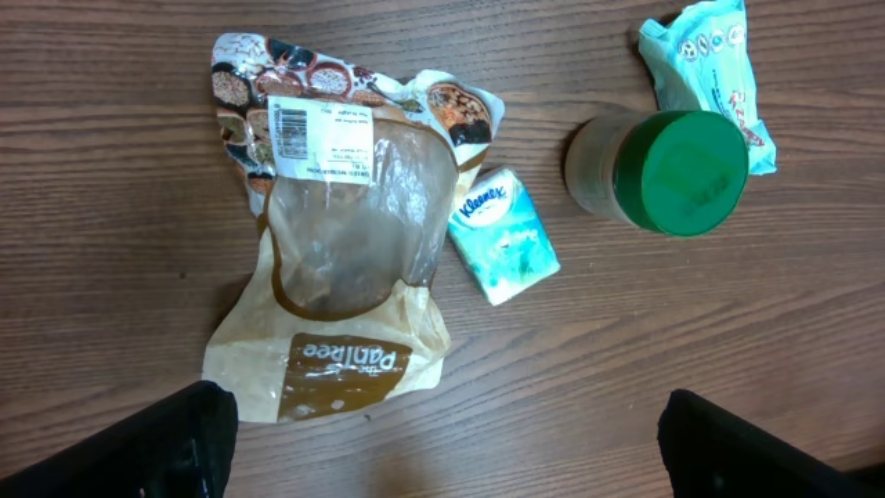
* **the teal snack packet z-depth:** 281 mm
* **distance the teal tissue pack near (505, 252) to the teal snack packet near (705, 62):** 175 mm
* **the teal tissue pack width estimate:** 53 mm
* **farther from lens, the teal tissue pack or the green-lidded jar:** the teal tissue pack
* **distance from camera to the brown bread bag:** 255 mm
